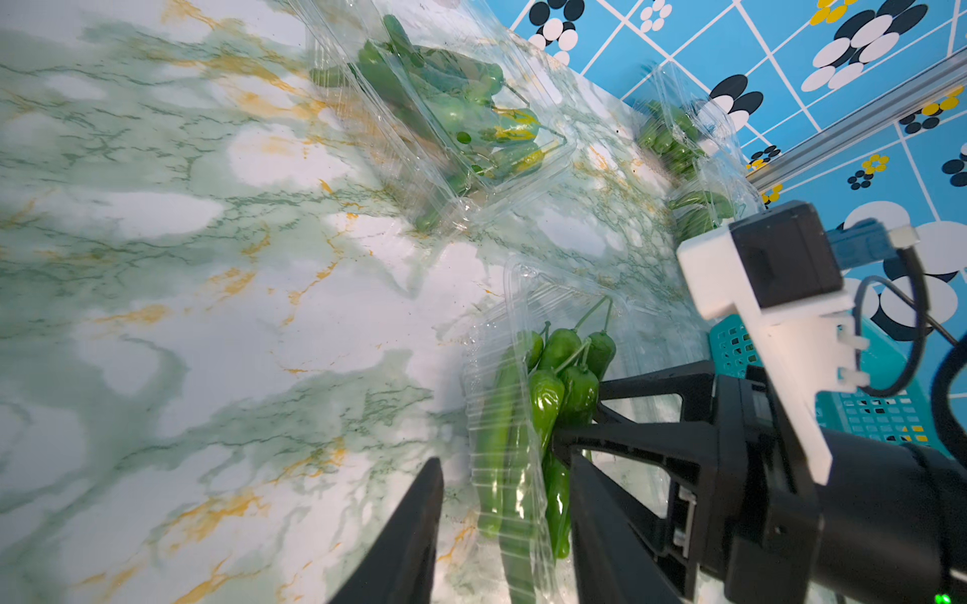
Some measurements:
the container @ [448, 118] up/down offset (gripper frame) (cm; positive means up): +7.9
the container @ [448, 118] L/R of the gripper: left
lens-to-container @ [448, 118] distance (cm): 20.5
